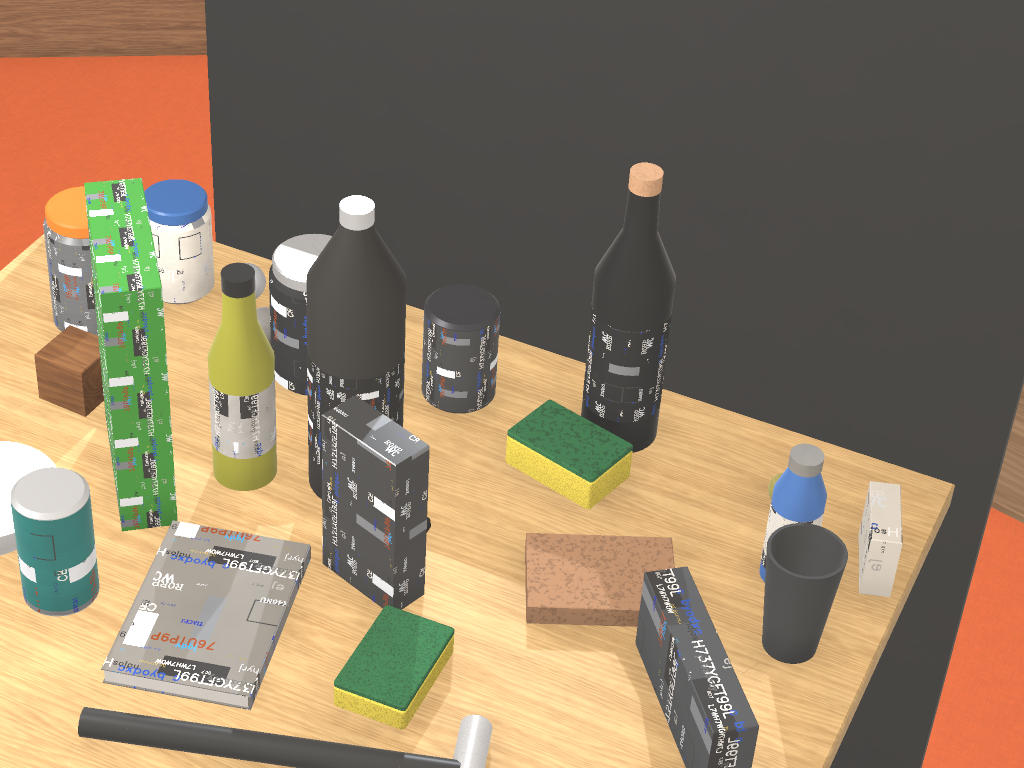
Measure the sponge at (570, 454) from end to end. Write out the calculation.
True size ~ 11.3 cm
Opposite edges: (517, 424), (620, 483)
Apparent size = sqrt((620 - 517)**2 + (483 - 424)**2) = 119 px
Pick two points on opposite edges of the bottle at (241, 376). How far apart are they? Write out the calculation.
True size ~ 5.8 cm
Opposite edges: (209, 377), (274, 376)
Apparent size = sqrt((274 - 209)**2 + (377 - 376)**2) = 65 px
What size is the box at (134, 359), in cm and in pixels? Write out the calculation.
True size ~ 31.6 cm
Opposite edges: (118, 180), (149, 527)
Apparent size = sqrt((149 - 118)**2 + (527 - 180)**2) = 348 px
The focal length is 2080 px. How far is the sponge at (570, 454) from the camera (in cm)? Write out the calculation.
Depth = focal length * true size / apparent size = 2080 * 11.3 / 119 = 197.5 cm
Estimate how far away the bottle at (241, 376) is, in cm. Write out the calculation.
Depth = focal length * true size / apparent size = 2080 * 5.8 / 65 = 185.6 cm
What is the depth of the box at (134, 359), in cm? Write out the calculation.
Depth = focal length * true size / apparent size = 2080 * 31.6 / 348 = 188.9 cm
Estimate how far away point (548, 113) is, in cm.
232.0
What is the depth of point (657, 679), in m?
1.765
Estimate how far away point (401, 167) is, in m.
2.456
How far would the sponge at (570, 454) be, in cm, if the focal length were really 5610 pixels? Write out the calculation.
Depth = focal length * true size / apparent size = 5610 * 11.3 / 119 = 532.7 cm
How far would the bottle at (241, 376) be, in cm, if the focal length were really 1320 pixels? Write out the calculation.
Depth = focal length * true size / apparent size = 1320 * 5.8 / 65 = 117.8 cm
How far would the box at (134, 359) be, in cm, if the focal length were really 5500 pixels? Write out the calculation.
Depth = focal length * true size / apparent size = 5500 * 31.6 / 348 = 499.4 cm
